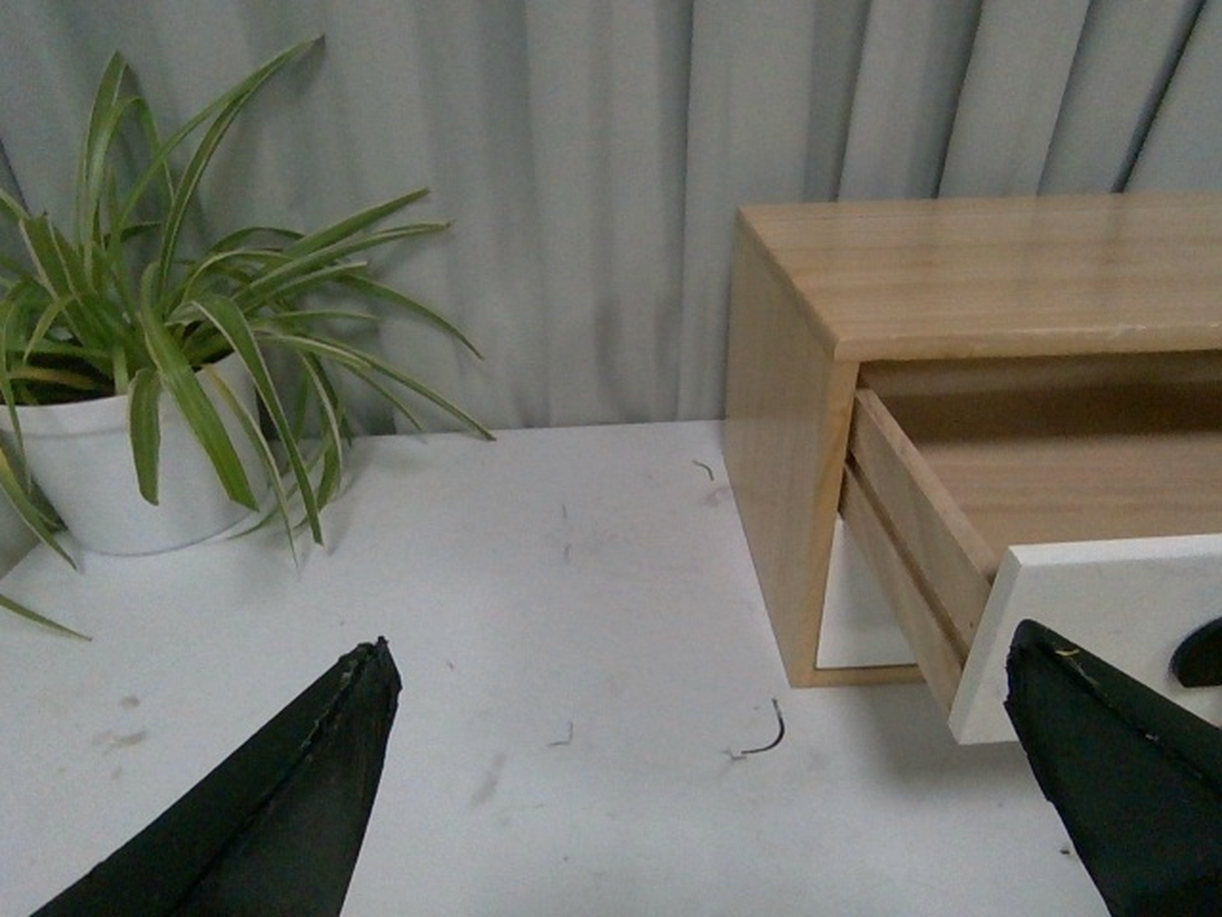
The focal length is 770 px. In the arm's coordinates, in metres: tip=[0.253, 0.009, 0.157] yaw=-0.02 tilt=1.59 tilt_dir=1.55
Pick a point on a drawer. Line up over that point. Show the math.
Drawer: at (1127, 581)
Going straight down, the gripper lands: below the picture
Offset right in the picture ~ 0.138 m
Offset up in the picture ~ 0.092 m
Picture right, in the arm's axes = (cos(yaw), sin(yaw)) = (cos(-0.02), sin(-0.02)) = (1.000, -0.020)
Picture up, in the arm's axes = (-sin(yaw), cos(yaw)) = (0.020, 1.000)
Move = offset right * picture right + offset up * picture up = 0.138 * (1.000, -0.020) + 0.092 * (0.020, 1.000) = (0.140, 0.089) m
New position = tip + move = (0.253, 0.009) + (0.140, 0.089) = (0.393, 0.098) m
Distance to move = sqrt(0.140**2 + 0.089**2) = 0.166 m
Lined up before moving (within 0.02 m)? 0.166 >= 0.02, so no
